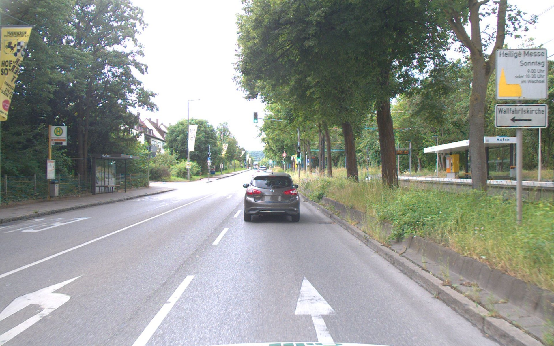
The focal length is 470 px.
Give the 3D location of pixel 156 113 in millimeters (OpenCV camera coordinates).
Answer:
(-8347, -3582, 31058)

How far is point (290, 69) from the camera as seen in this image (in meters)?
15.6

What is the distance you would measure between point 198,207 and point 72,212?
5.04 meters

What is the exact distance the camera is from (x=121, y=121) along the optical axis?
1257 inches

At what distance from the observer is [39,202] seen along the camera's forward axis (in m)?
22.0

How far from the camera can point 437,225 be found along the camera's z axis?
8252 mm

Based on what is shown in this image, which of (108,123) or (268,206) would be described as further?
(108,123)

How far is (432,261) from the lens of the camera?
7164mm

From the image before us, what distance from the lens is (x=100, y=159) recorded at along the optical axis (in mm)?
32995

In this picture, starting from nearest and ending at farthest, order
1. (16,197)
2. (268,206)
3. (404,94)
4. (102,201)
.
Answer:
(268,206), (404,94), (16,197), (102,201)

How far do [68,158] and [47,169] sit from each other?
13.5 ft

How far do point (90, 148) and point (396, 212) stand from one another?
25513mm

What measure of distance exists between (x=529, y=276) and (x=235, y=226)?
926cm

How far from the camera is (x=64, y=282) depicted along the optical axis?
20.8 feet

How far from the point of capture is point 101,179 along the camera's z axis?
106 feet

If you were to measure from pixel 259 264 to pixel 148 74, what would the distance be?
78.1 ft

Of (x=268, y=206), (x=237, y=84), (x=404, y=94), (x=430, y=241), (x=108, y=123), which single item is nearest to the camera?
(x=430, y=241)

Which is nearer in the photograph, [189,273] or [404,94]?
[189,273]

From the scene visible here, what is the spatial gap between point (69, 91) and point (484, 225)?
26.9 m

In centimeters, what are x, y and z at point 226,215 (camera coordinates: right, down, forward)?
(-198, 153, 1667)

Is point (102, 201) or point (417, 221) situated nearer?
point (417, 221)

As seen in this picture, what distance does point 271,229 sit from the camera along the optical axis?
12740 millimetres

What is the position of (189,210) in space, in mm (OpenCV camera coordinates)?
(-3591, 1524, 18247)
